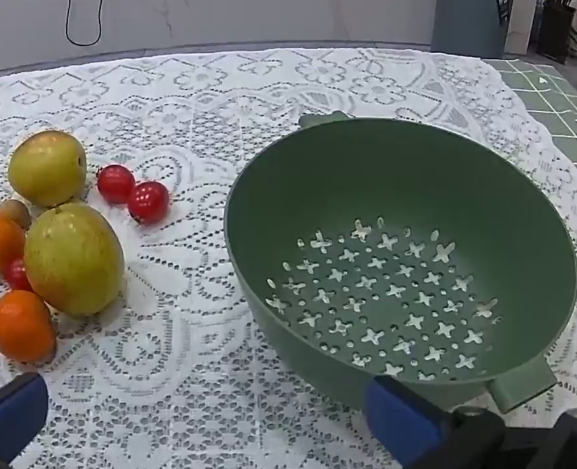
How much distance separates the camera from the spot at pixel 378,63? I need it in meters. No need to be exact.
The distance from the camera to the spot at pixel 378,63 is 0.58 meters.

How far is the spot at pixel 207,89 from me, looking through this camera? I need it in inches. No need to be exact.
Along the camera's viewing axis, the spot at pixel 207,89 is 21 inches out.

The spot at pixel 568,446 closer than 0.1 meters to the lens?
Yes.

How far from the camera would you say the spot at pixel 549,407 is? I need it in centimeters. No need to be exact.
Relative to the camera, the spot at pixel 549,407 sits at a depth of 27 centimeters.

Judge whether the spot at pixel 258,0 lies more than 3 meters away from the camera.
No.

